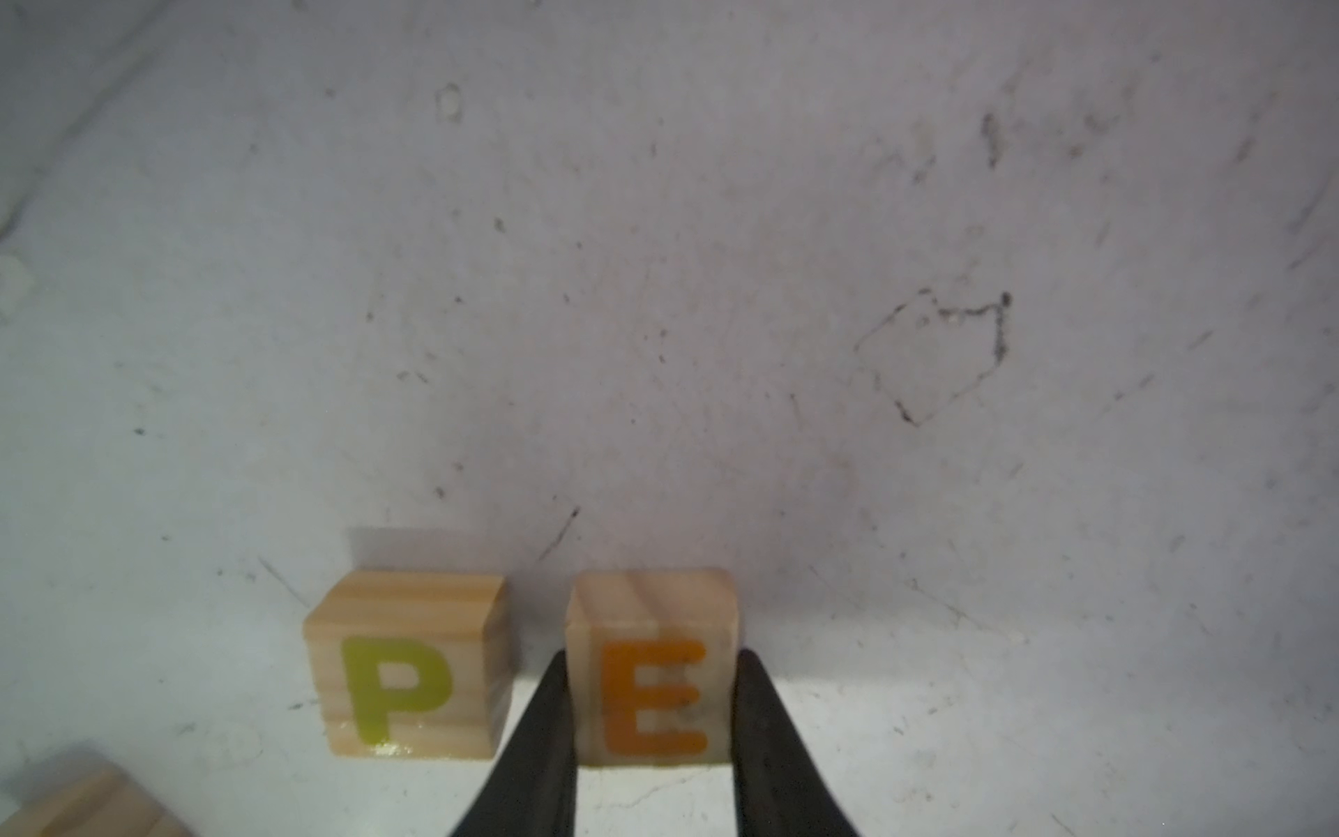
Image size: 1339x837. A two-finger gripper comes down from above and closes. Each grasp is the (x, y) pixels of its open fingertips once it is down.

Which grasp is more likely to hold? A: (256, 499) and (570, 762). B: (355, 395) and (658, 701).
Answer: A

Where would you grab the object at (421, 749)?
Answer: [[296, 644], [566, 646]]

